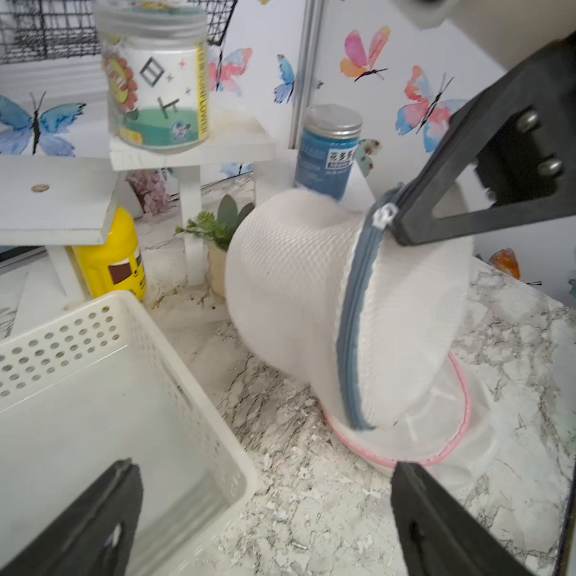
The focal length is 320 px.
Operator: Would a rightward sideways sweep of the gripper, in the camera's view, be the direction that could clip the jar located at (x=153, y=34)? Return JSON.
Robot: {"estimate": "no"}
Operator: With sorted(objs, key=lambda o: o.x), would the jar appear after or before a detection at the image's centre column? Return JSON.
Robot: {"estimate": "before"}
